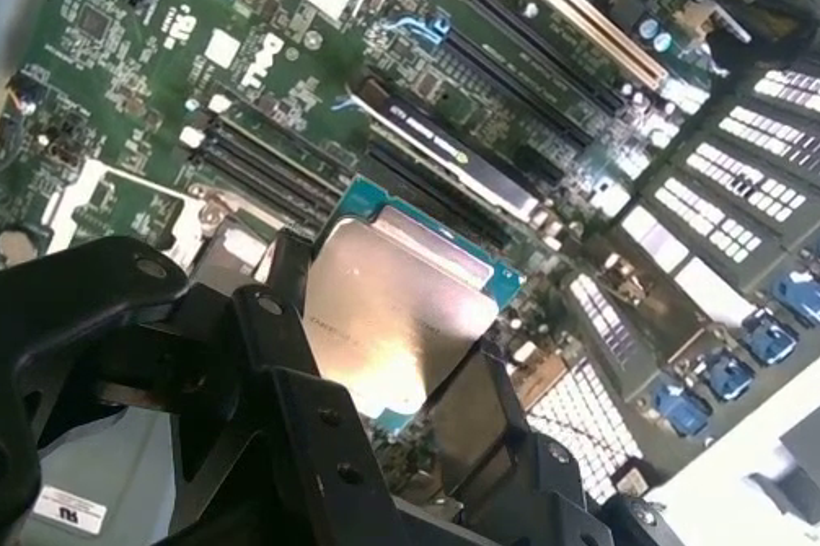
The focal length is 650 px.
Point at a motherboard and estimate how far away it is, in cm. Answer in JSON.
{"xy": [198, 87], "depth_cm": 30.6}
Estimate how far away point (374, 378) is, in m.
0.15
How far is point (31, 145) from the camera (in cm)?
31.9
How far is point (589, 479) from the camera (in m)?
0.29
